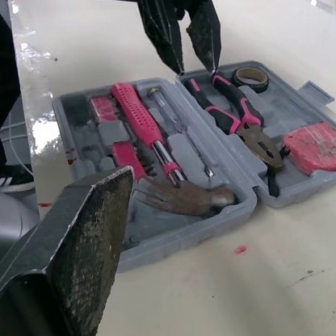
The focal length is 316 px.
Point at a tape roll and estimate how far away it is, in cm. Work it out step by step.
Pixel: (250, 77)
Opposite edges: (234, 72), (268, 84)
Span in the image = √((268 − 234)² + (84 − 72)²) = 36 px
Physical span ≈ 4.2 cm
Distance from the camera = focal length × physical span ÷ span in the image = 316 × 4.2 ÷ 36 = 36.9 cm
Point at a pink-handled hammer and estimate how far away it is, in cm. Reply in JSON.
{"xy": [144, 131], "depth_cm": 28.2}
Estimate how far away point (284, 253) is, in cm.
22.2
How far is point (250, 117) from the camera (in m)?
0.303
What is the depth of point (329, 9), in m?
0.615
